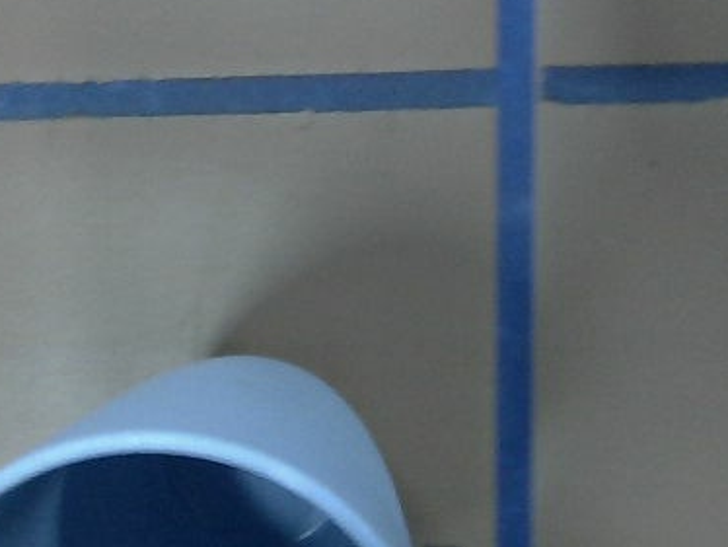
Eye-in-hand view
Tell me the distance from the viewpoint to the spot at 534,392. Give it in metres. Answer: 0.242 m
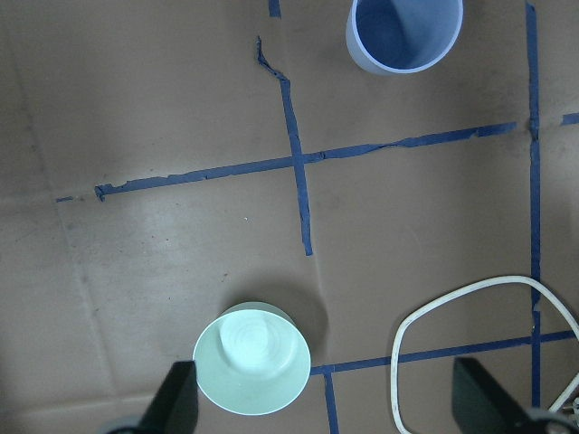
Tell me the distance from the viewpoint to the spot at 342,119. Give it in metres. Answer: 0.409 m
